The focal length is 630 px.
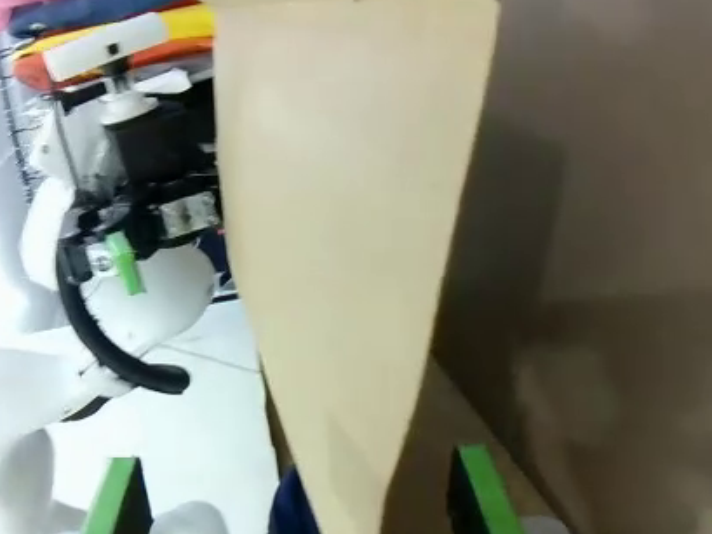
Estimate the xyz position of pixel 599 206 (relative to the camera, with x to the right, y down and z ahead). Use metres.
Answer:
(0.067, -0.017, 0.165)

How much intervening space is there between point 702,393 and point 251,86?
18.5 cm

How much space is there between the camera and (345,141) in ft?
0.476

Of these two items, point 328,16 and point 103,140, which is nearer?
point 328,16

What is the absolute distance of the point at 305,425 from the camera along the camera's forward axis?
0.701ft

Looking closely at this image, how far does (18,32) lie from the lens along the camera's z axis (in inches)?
58.84

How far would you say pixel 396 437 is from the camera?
0.397 feet

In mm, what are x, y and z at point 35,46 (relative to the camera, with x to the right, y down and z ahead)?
(-847, -608, 1481)

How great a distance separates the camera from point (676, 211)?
0.135m

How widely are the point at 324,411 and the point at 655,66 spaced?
0.422 ft

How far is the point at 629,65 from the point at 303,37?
0.291 ft

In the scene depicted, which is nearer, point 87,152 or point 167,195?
point 167,195

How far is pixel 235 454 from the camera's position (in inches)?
66.56

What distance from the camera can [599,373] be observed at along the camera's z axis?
180 mm

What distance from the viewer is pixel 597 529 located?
0.189 m

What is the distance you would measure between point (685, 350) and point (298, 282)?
115 millimetres

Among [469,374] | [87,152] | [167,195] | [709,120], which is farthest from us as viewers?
[87,152]

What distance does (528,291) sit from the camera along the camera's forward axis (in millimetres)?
216

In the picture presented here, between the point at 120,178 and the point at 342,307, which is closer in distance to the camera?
the point at 342,307

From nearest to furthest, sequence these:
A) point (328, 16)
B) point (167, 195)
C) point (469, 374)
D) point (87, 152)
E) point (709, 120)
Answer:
point (709, 120) < point (328, 16) < point (469, 374) < point (167, 195) < point (87, 152)

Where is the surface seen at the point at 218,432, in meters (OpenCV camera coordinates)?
(-0.397, 0.483, 1.773)

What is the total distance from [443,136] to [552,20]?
8.8 cm

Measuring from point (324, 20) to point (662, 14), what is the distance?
0.270ft
